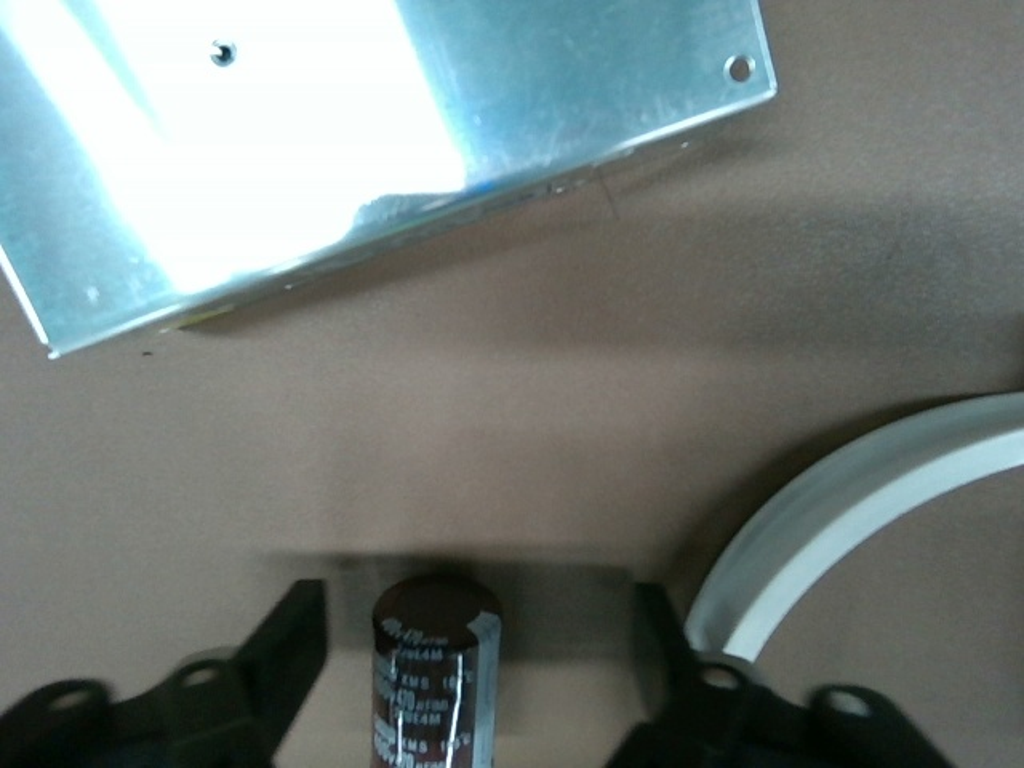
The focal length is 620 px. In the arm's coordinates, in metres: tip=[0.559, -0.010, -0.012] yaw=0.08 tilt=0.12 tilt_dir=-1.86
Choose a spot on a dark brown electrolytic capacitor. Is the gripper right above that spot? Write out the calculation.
Dark brown electrolytic capacitor: pixel (436, 671)
Spot straight below the gripper: (478, 625)
Error right in the picture ≈ -0.006 m
Error up in the picture ≈ 0.009 m (measured parallel to the ground, though from here the point appears below the landing spot)
Picture right, in the arm's axes = (cos(yaw), sin(yaw)) = (cos(0.08), sin(0.08)) = (0.997, 0.080)
Picture up, in the arm's axes = (-sin(yaw), cos(yaw)) = (-0.080, 0.997)
Move = error right · picture right + error up · picture up = -0.006 · (0.997, 0.080) + 0.009 · (-0.080, 0.997) = (-0.007, 0.008) m
Goal = tip + move = (0.559, -0.010) + (-0.007, 0.008) = (0.552, -0.002) m
Distance to move = √((-0.007)² + 0.008²) = 0.011 m
Lined up (within 0.02 m)? 0.011 < 0.02, so yes
